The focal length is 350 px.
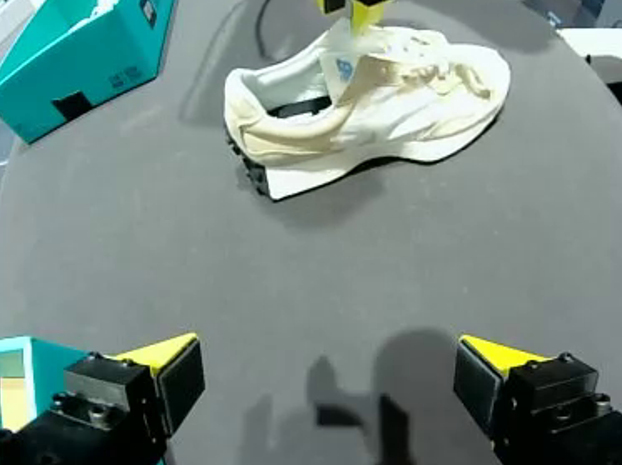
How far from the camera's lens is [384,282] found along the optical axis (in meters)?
0.288

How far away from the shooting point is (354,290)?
0.951 feet

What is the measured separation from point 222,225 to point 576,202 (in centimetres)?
35.4

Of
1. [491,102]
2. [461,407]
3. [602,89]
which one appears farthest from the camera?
[602,89]

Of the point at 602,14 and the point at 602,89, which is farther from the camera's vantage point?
the point at 602,14

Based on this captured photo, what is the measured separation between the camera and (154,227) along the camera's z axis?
1.154ft

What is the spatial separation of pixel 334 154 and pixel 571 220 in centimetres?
23.8

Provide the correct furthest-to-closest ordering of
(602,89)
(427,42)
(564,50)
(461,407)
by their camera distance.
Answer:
(564,50) > (602,89) > (427,42) > (461,407)

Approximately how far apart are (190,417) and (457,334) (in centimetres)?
23.9

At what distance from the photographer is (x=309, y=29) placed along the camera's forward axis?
1.450 feet

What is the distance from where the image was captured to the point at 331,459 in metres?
0.238

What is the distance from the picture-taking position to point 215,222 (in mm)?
340

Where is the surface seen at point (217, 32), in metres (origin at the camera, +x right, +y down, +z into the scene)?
(-0.155, -0.313, 0.481)

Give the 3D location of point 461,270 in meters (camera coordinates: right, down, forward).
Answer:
(0.126, 0.034, 0.279)

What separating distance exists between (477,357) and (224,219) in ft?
0.933

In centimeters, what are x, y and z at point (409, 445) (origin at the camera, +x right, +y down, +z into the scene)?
(7.2, 16.8, 23.2)

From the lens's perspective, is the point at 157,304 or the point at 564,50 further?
the point at 564,50

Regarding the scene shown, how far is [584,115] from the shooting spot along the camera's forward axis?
313 millimetres

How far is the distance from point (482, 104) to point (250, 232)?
0.253 m

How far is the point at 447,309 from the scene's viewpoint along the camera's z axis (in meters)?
0.269

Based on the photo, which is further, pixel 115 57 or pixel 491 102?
pixel 115 57

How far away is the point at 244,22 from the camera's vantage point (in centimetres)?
47.9

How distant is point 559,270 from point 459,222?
107 millimetres
